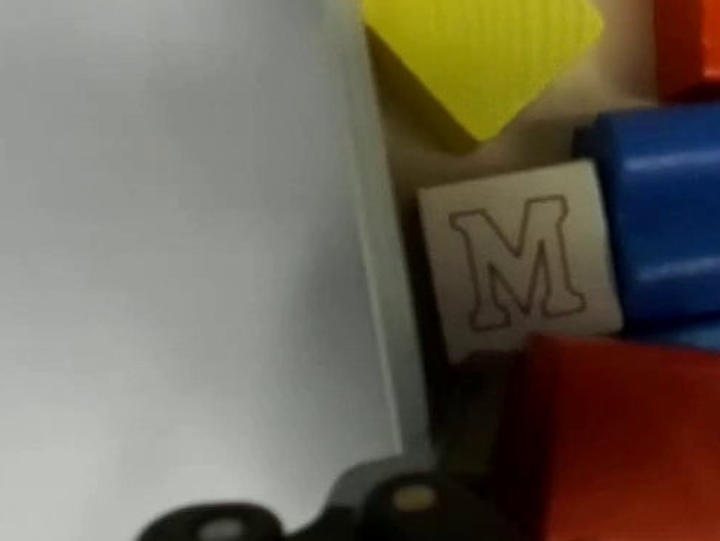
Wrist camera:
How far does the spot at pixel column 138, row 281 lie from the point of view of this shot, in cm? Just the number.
20.7
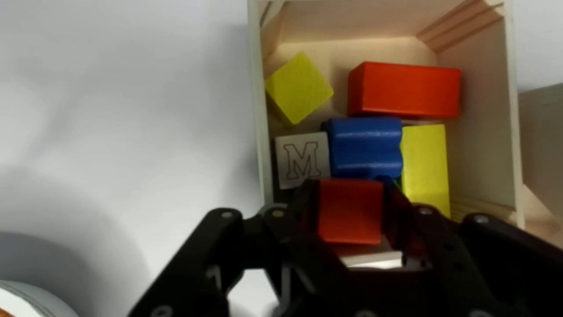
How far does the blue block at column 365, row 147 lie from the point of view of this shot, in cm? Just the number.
18.6
